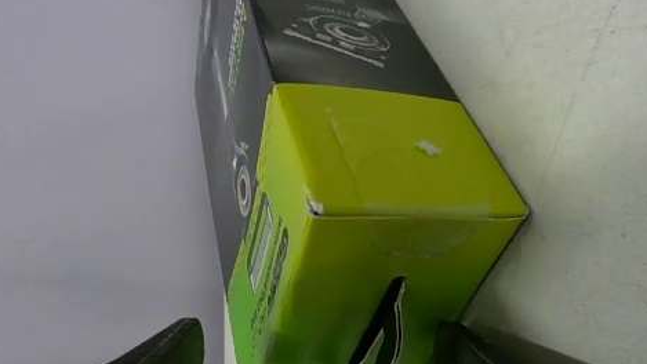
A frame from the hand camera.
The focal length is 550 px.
State whether the box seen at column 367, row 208 appears left or right of the gripper.

Right.

The box is how far from the camera?

Approx. 116 millimetres.

